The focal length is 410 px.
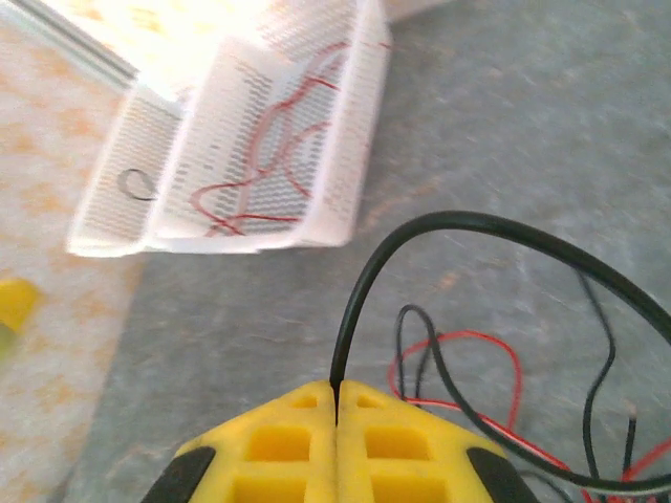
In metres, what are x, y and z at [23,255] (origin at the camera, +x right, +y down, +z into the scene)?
(-0.484, 0.011, 0.620)

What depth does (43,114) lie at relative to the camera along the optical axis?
646mm

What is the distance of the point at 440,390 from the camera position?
0.327m

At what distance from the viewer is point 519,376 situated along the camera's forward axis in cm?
29.7

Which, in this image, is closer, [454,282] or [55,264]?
[454,282]

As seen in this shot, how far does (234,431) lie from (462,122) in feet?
1.296

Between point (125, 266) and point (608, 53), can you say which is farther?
point (125, 266)

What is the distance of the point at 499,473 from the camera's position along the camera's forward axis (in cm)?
5.7

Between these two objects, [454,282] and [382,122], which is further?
[382,122]

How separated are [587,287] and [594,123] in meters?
0.137

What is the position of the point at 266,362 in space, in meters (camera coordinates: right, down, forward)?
(-0.080, 0.125, 0.447)

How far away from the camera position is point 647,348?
0.259m

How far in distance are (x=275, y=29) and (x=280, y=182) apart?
0.215 meters

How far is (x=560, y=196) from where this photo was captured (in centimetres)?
32.3

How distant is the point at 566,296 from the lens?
297 millimetres

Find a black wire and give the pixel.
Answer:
(441, 219)

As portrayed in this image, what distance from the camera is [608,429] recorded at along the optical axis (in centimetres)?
25.7

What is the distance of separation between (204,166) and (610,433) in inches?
19.38
